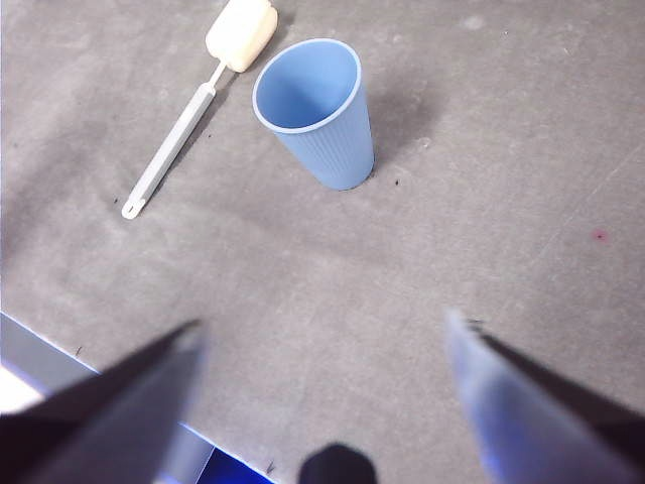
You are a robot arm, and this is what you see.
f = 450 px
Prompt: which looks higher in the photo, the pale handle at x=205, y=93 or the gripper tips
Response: The pale handle at x=205, y=93.

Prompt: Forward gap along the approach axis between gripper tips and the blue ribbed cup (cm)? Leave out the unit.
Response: 28.7

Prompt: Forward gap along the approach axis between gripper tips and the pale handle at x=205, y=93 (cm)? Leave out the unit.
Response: 40.5

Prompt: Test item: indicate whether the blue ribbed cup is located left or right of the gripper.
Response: left

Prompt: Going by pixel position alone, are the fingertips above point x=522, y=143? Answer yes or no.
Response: No.

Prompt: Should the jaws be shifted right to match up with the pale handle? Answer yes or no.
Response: No.

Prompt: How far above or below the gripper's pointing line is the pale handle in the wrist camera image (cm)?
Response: up 4.2

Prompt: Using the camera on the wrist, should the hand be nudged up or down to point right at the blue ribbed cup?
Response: up

